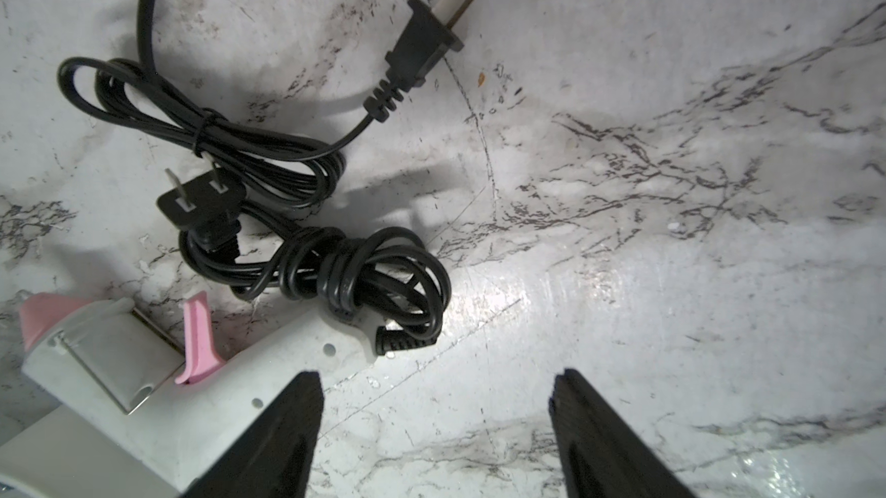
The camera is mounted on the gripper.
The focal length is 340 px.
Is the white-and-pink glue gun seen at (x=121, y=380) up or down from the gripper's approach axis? Down
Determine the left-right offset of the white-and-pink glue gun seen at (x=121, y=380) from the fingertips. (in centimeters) Left: 15.9cm
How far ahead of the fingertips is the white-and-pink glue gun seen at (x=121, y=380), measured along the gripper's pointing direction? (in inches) 2.0in
